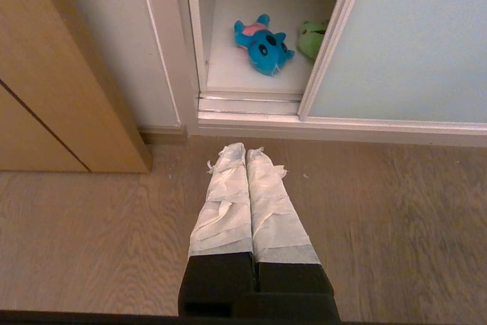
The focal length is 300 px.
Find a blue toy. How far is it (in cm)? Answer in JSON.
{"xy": [270, 53], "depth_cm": 76.9}
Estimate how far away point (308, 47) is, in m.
0.806
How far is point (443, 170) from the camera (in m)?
0.789
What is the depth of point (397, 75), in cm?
62.1
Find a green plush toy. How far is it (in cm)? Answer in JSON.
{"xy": [312, 30], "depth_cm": 79.7}
